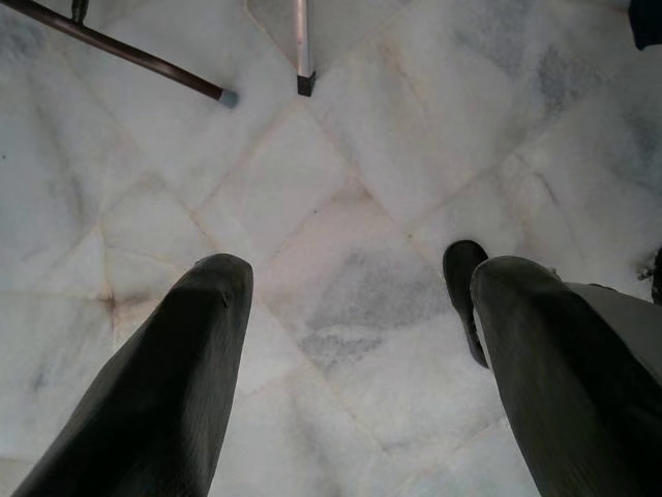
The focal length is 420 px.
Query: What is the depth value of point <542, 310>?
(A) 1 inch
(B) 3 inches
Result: B
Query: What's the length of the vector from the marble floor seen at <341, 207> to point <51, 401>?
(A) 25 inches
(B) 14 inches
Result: A
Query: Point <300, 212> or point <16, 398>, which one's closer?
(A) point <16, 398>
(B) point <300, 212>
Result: B
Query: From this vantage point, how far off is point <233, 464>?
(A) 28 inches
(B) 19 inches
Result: A
